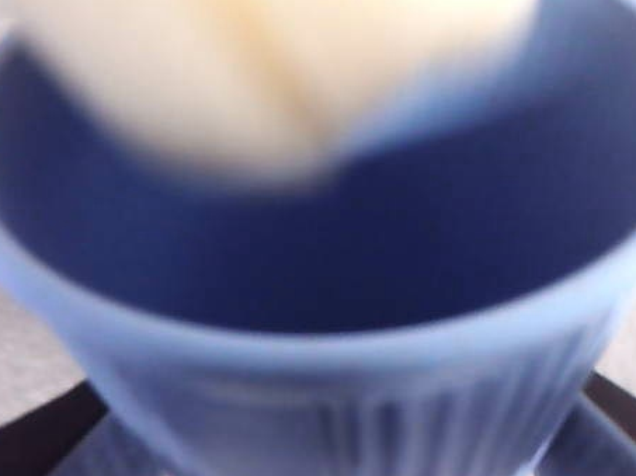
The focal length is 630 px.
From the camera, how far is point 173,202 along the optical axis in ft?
0.372

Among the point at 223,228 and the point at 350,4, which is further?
the point at 223,228

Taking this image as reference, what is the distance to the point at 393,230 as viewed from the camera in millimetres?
134

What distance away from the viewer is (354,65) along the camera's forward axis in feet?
0.352

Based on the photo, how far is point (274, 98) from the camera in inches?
4.22

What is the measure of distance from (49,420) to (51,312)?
0.103 feet

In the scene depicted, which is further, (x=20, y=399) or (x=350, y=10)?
(x=20, y=399)

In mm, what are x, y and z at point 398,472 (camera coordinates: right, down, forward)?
(9, 27, 73)

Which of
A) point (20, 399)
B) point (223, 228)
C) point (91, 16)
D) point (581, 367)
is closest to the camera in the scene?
point (581, 367)

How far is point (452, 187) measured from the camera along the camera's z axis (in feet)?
0.398

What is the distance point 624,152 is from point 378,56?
1.70 inches

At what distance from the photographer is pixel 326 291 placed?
0.476 feet

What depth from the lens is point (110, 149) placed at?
100 millimetres

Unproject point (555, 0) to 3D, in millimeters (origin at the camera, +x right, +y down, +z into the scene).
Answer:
(35, -35, 90)

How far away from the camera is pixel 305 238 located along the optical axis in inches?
5.34

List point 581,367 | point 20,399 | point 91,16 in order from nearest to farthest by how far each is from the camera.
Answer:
point 581,367 < point 91,16 < point 20,399

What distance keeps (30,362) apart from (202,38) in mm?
171

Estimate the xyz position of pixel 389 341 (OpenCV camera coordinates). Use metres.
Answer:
(0.006, 0.009, 0.054)

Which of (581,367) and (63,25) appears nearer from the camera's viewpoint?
(581,367)

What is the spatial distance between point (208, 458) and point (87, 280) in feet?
0.115

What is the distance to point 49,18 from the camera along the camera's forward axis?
0.306 ft

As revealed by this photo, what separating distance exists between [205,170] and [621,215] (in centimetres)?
6.8
